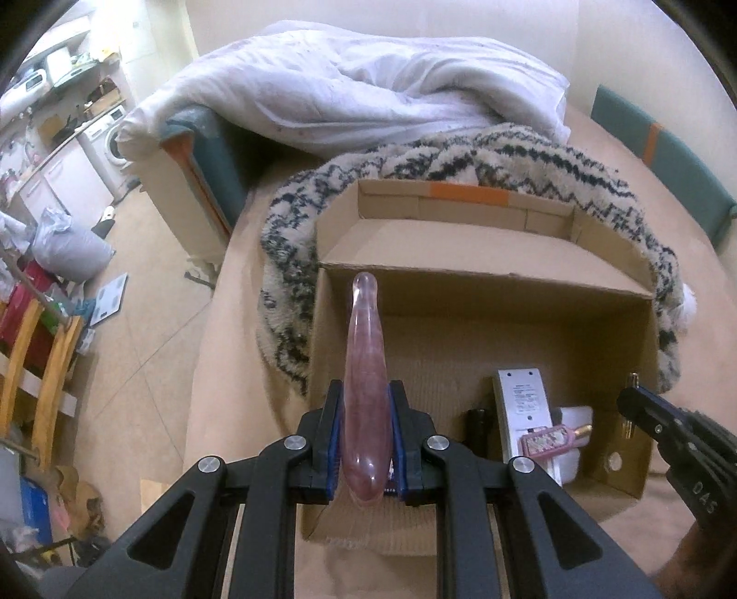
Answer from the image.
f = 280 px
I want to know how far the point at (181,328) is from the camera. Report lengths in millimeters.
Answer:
899 mm
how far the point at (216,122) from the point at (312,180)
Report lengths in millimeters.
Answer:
210 mm
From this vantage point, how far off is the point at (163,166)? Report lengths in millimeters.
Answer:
520 mm
